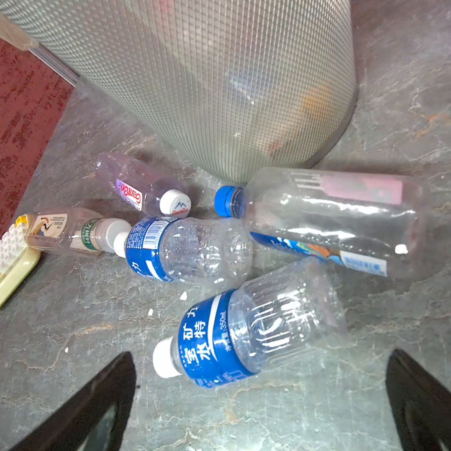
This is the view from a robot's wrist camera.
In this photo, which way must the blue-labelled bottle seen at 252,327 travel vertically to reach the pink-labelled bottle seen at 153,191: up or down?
up

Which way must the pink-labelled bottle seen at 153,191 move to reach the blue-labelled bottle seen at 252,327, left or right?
right

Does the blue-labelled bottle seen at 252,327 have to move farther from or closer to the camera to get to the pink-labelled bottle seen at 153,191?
farther

